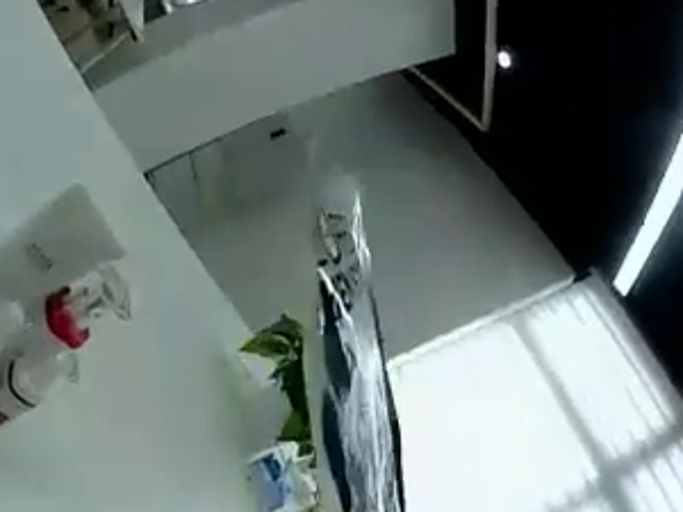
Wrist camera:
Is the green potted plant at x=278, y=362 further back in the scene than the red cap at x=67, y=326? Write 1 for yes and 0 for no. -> 1
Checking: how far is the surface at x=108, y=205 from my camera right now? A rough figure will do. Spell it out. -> eighty centimetres
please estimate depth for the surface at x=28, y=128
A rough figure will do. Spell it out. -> fifty-seven centimetres
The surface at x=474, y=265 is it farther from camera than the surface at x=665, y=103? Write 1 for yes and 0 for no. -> 1
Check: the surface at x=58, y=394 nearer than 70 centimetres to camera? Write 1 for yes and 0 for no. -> 1
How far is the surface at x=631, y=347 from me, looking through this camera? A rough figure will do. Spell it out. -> two hundred forty-one centimetres
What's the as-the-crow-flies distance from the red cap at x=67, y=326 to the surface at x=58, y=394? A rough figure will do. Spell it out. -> twenty centimetres
